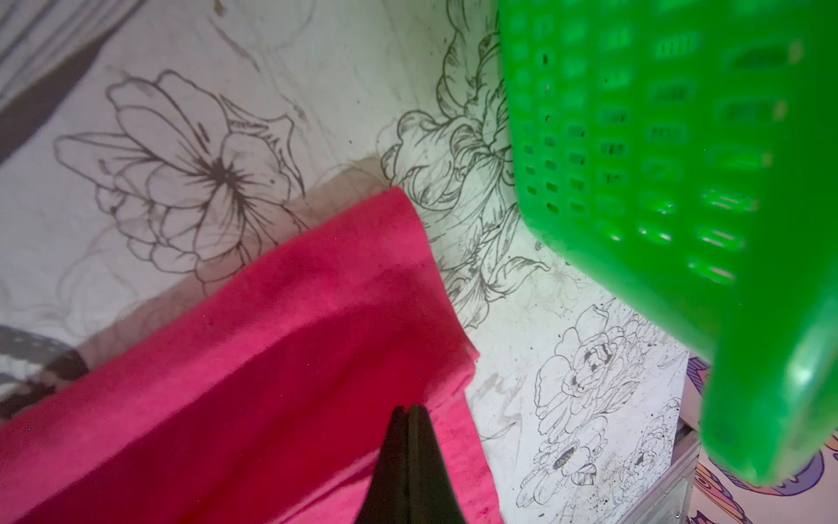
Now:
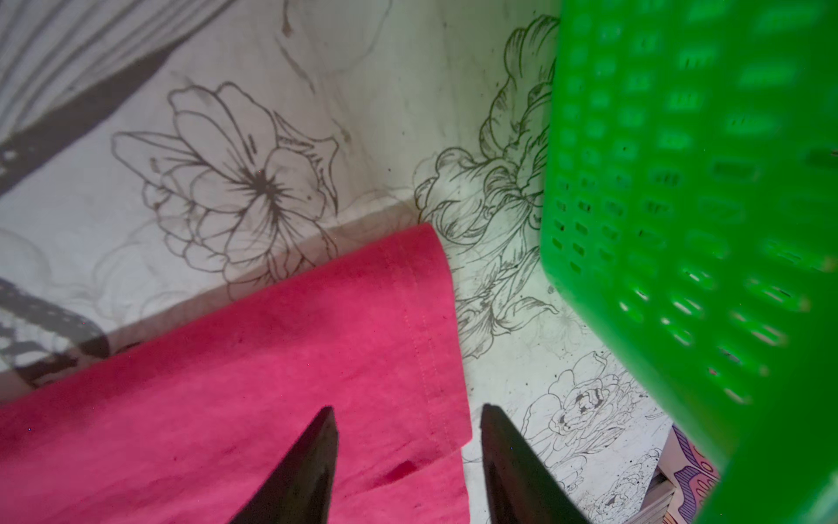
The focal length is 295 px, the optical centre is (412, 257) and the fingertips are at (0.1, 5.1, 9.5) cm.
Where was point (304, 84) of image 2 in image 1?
[247, 63]
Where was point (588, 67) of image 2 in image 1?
[528, 2]
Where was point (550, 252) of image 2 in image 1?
[527, 201]
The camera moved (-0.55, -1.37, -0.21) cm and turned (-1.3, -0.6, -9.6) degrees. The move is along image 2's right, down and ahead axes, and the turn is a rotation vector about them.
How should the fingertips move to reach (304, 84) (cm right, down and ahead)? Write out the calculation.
Match in image 1: (247, 63)
Lens distortion: small
Without the rotation = (247, 63) rotated by (1.3, 0.6, 9.6) degrees = (284, 29)
Parallax in y = 29 − 84 = -55 px
Pixels from centre = 29 − 257 = -228 px
Depth = (focal length × move down − pixels from centre × move ahead) ÷ parallax = (295 × (-1.37) − (-228) × (-0.21)) ÷ (-55) = (-404.15 − 47.88) ÷ (-55) = -452.03 ÷ (-55) = 8.2 cm
Right of the camera ≈ -3.0 cm
Down from the camera ≈ -4.5 cm
Offset = (right, down, depth) − fingertips = (-3.0, -4.5, 8.2) − (0.1, 5.1, 9.5) = (-3.1, -9.6, -1.3) cm
Between the fingers? no
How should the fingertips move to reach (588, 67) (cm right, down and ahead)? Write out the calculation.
Match in image 1: (528, 2)
Lens distortion: small
Without the rotation = (528, 2) rotated by (1.3, 0.6, 9.6) degrees = (576, 13)
Parallax in y = 13 − 67 = -54 px
Pixels from centre = 13 − 257 = -244 px
Depth = (focal length × move down − pixels from centre × move ahead) ÷ parallax = (295 × (-1.37) − (-244) × (-0.21)) ÷ (-54) = (-404.15 − 51.24) ÷ (-54) = -455.39 ÷ (-54) = 8.4 cm
Right of the camera ≈ 5.1 cm
Down from the camera ≈ -5.1 cm
Offset = (right, down, depth) − fingertips = (5.1, -5.1, 8.4) − (0.1, 5.1, 9.5) = (5.0, -10.2, -1.1) cm
Between the fingers? no
